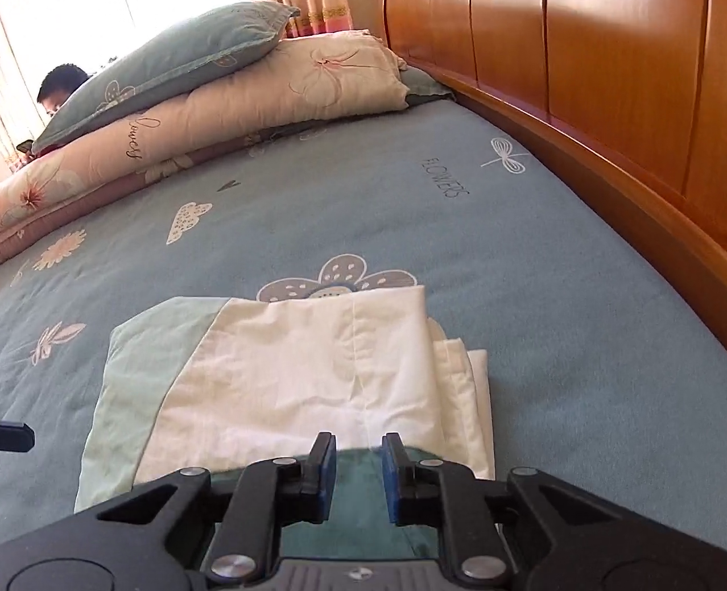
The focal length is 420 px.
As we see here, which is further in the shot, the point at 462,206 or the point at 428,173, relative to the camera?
the point at 428,173

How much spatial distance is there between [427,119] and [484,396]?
64.3cm

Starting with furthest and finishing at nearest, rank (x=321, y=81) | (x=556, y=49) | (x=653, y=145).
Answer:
1. (x=321, y=81)
2. (x=556, y=49)
3. (x=653, y=145)

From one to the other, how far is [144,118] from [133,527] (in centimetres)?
96.8

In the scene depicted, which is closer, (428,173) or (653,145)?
(653,145)

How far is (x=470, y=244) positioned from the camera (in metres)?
0.41

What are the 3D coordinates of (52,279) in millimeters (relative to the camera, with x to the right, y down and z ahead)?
(-579, -49, 639)

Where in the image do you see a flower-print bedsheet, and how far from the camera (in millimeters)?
(546,274), 351 millimeters

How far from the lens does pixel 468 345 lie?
0.31 metres

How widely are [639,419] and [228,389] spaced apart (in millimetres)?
263

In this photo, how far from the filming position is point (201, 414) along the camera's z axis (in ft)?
0.75

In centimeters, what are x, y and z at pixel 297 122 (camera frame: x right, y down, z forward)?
(-13.5, -36.4, 82.9)

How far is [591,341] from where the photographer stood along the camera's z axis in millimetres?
283

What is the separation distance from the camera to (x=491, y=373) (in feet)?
0.93

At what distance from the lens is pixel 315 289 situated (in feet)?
1.35

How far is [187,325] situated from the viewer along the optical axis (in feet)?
0.97

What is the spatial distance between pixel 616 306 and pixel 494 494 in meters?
0.29

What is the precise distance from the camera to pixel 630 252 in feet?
1.15
